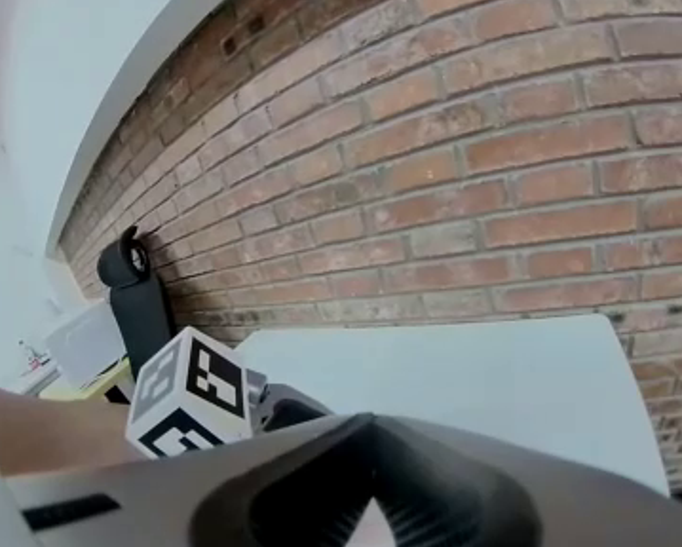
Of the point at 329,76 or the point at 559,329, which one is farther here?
the point at 329,76

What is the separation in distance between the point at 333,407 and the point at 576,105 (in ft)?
1.762

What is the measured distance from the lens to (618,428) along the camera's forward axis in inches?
7.20

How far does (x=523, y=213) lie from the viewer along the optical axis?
34.6cm

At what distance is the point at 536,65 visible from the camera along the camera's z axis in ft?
0.854

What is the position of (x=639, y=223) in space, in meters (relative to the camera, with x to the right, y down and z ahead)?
(0.400, -0.073, 0.262)

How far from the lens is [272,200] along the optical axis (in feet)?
1.831

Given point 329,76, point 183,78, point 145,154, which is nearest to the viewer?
point 329,76

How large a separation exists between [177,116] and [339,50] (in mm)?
426

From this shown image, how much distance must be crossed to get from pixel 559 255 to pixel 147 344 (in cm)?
106.4

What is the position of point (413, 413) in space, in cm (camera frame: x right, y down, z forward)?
(8.9, 18.1, 33.9)

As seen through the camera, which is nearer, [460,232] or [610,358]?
[610,358]

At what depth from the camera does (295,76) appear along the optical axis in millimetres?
425

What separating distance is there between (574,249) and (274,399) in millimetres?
431

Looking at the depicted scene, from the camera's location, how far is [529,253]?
0.363 metres

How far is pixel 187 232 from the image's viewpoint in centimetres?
74.0

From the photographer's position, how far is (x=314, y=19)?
0.367m

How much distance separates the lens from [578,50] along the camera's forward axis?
224 millimetres

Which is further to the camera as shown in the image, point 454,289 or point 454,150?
point 454,289

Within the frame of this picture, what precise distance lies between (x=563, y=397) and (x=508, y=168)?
30.4 cm

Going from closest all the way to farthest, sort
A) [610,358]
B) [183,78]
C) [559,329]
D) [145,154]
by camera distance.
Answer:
1. [610,358]
2. [559,329]
3. [183,78]
4. [145,154]

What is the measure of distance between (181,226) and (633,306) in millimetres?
996

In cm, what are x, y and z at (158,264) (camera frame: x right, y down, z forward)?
(-60.2, -2.9, 89.5)
